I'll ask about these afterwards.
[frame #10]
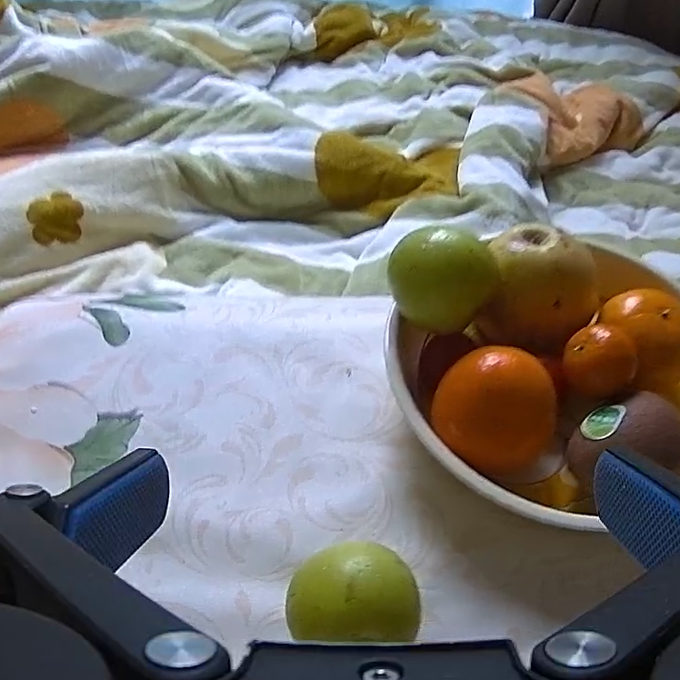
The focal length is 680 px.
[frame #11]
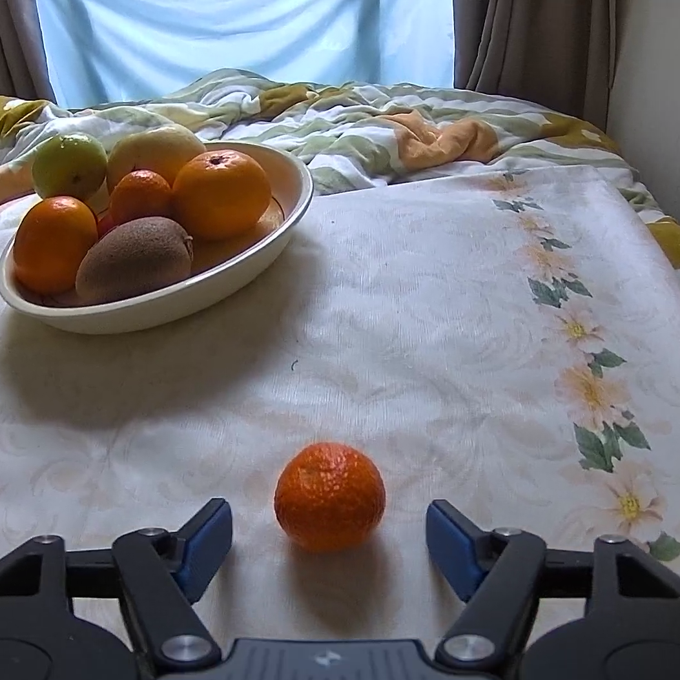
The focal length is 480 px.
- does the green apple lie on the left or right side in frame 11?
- Left.
